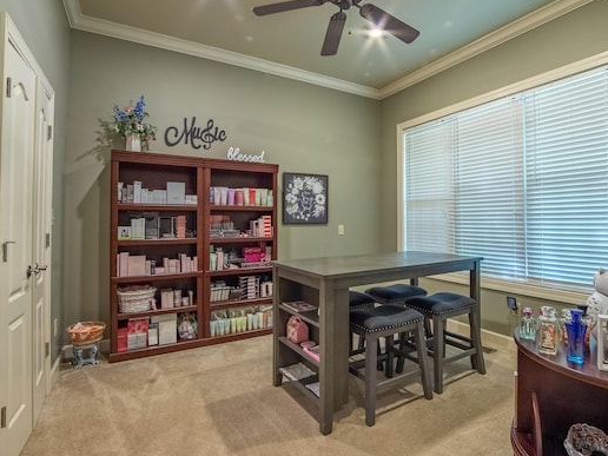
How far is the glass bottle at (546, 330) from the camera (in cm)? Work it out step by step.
Edge pixels: (548, 306), (546, 355)
Real size ≈ 19.7 cm
Apparent size = √((548 − 546)² + (355 − 306)²) = 49 px
Focal length ≈ 350 px
Distance = focal length × real size / apparent size = 350 × 19.7 / 49 = 140.7 cm
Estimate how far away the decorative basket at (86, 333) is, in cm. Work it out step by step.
Edge pixels: (66, 332), (106, 328)
Real size ≈ 33.7 cm
Apparent size = √((106 − 66)² + (332 − 328)²) = 40 px
Distance = focal length × real size / apparent size = 350 × 33.7 / 40 = 294.9 cm
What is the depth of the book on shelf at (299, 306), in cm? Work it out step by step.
Edge pixels: (281, 303), (317, 309)
Real size ≈ 26.5 cm
Apparent size = √((317 − 281)² + (309 − 303)²) = 36 px
Distance = focal length × real size / apparent size = 350 × 26.5 / 36 = 257.6 cm
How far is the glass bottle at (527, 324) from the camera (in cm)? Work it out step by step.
Edge pixels: (527, 307), (526, 340)
Real size ≈ 14.5 cm
Apparent size = √((527 − 526)² + (340 − 307)²) = 33 px
Distance = focal length × real size / apparent size = 350 × 14.5 / 33 = 153.8 cm
